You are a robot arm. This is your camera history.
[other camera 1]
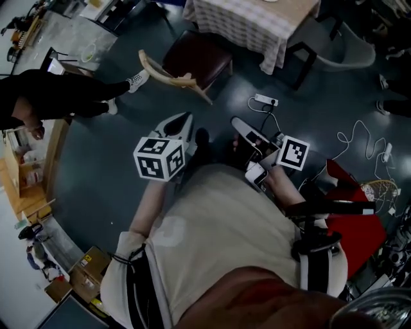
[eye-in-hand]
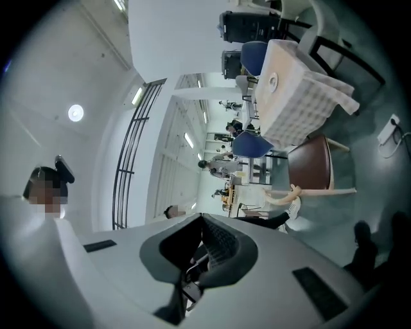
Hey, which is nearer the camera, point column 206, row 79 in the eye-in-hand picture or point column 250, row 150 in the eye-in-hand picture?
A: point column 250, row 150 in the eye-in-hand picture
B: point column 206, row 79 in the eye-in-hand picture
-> A: point column 250, row 150 in the eye-in-hand picture
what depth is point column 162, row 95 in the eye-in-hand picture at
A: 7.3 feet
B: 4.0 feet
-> A: 7.3 feet
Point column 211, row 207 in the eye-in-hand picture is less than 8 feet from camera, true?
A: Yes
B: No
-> B: No
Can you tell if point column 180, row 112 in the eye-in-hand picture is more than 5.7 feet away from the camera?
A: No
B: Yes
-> B: Yes
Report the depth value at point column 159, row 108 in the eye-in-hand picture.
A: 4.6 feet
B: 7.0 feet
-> B: 7.0 feet
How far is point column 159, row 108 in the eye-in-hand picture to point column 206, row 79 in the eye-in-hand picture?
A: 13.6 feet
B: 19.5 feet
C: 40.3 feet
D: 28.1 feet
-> A: 13.6 feet
